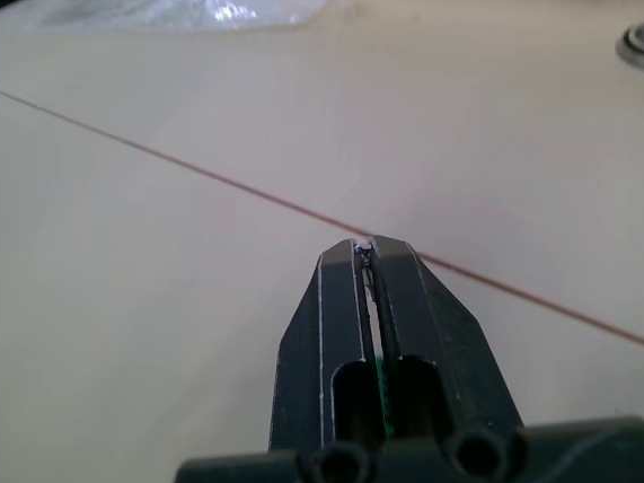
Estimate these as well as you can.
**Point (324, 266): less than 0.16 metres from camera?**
Yes

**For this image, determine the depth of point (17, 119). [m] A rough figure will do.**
0.28 metres

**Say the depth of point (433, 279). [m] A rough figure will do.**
0.08 metres

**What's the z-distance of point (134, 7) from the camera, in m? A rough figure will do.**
0.40 metres

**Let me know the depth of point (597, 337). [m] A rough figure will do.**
0.14 metres

